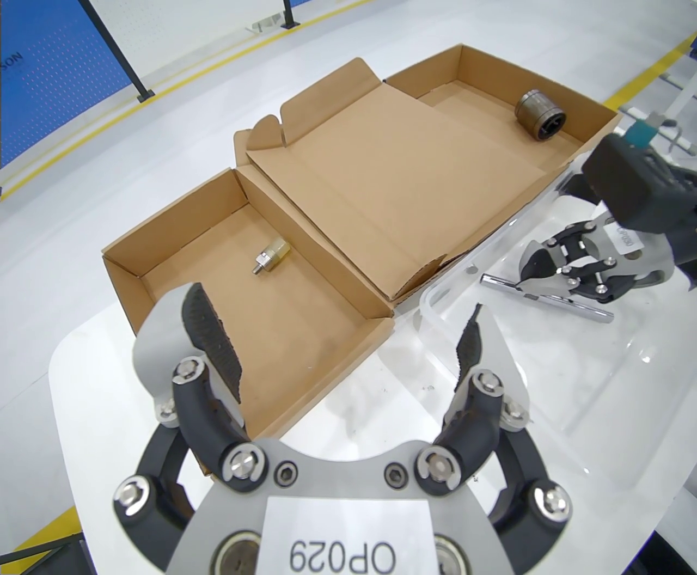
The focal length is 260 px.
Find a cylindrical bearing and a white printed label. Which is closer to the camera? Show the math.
Cylindrical bearing: at (538, 114), depth ≈ 40.0 cm
White printed label: at (400, 542), depth ≈ 4.9 cm
Depths: 4.9 < 40.0
Closer to the camera: white printed label
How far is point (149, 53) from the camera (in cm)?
187.2
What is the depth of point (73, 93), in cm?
173.9
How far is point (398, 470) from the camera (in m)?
0.062
